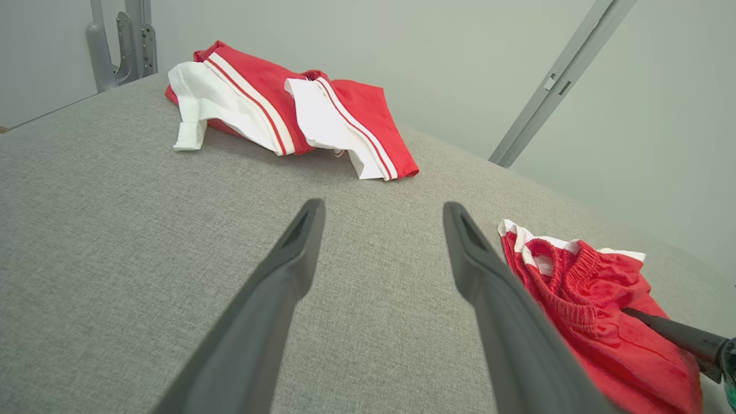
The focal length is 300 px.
the surface at column 234, row 362 depth from viewpoint	6cm
the surface at column 313, row 312 camera depth	19cm
lens-to-surface at column 677, row 164 distance	73cm
estimated 3D distance, the surface at column 665, row 255 to the surface at column 677, row 164	51cm
distance from camera to the surface at column 672, row 96	64cm
the surface at column 536, row 172 depth estimate	80cm
sensor-to-surface at column 502, row 232 distance	31cm
the surface at column 313, row 312 ↔ the surface at column 536, row 172 distance	81cm
